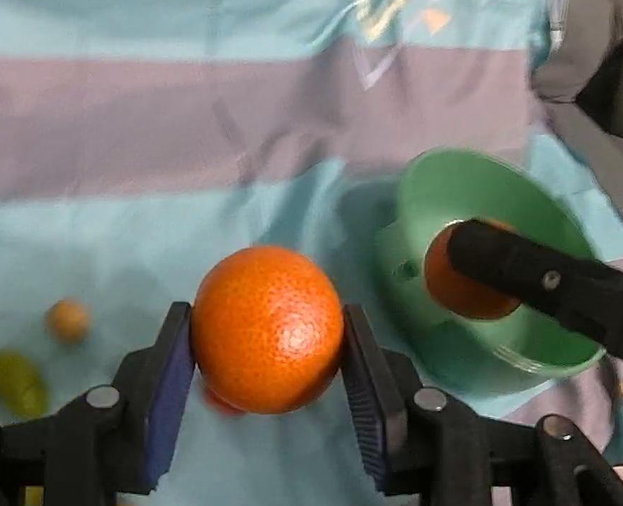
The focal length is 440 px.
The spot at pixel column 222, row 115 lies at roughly 0.370 m from the camera.
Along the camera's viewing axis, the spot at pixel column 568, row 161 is 0.628 m out.
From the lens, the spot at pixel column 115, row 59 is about 0.345 m away.
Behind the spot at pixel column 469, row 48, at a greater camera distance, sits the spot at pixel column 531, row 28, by 0.137 m.
